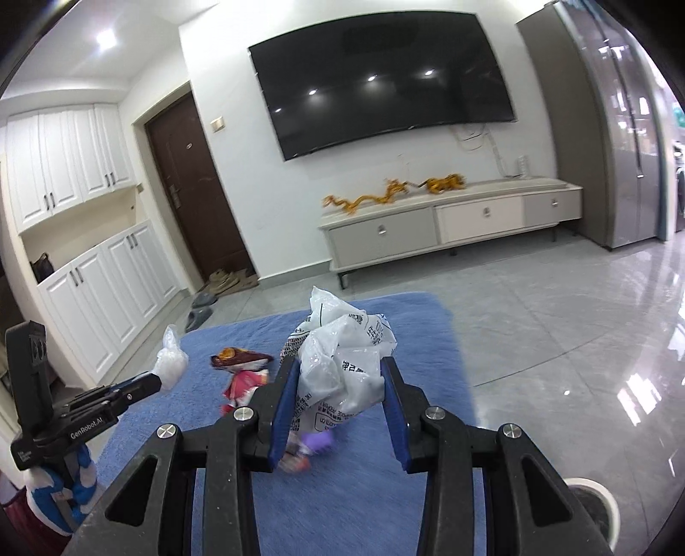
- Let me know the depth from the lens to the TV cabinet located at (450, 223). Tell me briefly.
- I'd estimate 1.35 meters.
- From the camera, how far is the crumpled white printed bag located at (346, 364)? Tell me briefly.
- About 0.12 meters from the camera.
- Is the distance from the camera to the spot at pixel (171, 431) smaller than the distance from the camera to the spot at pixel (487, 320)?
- yes
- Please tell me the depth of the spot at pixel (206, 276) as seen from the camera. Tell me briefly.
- Looks like 2.58 meters.
